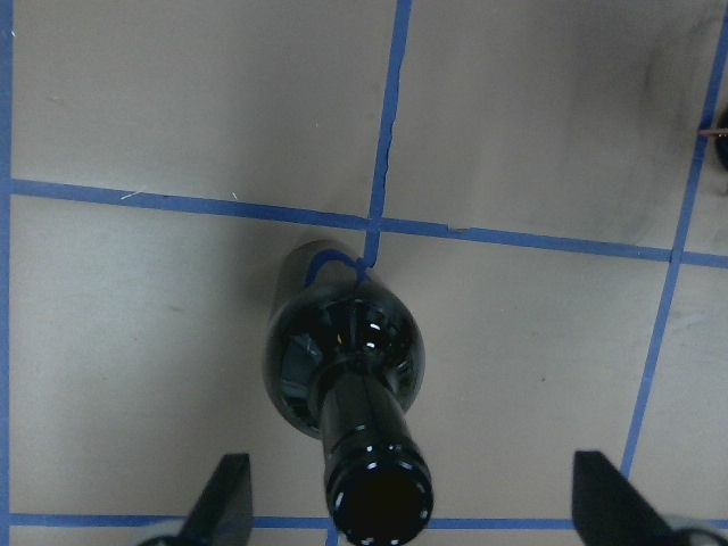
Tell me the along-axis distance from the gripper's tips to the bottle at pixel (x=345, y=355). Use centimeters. 4.1 centimeters.
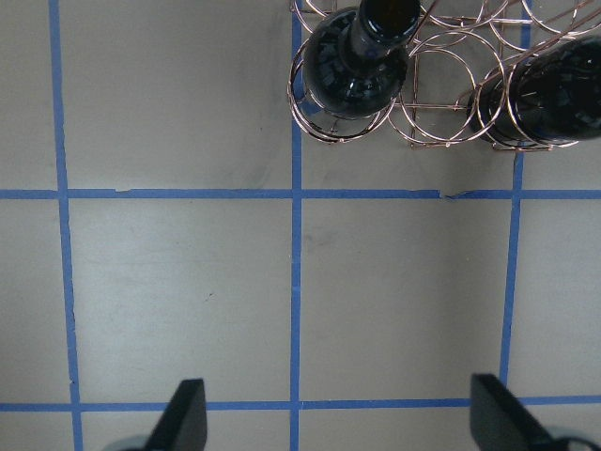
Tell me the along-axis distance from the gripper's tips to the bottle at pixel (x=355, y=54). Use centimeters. 10.4 centimeters.
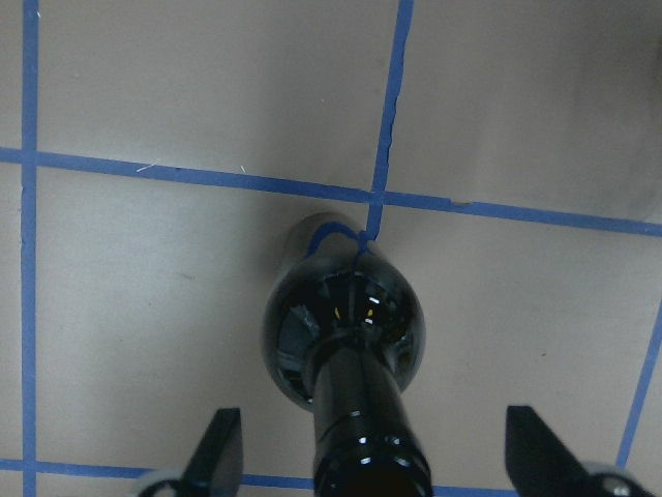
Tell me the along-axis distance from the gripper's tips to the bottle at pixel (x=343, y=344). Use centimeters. 0.8 centimeters.
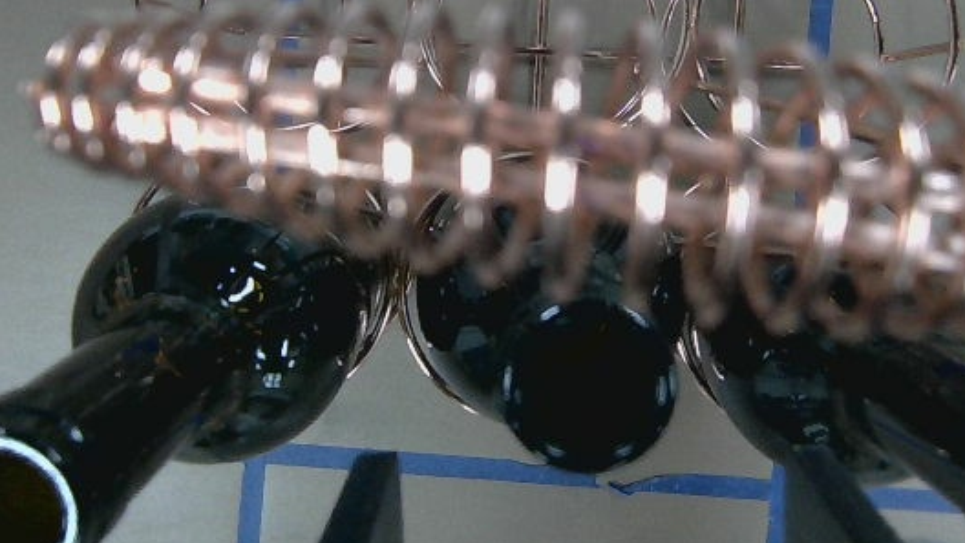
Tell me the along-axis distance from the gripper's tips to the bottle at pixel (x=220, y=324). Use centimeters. 2.3 centimeters.
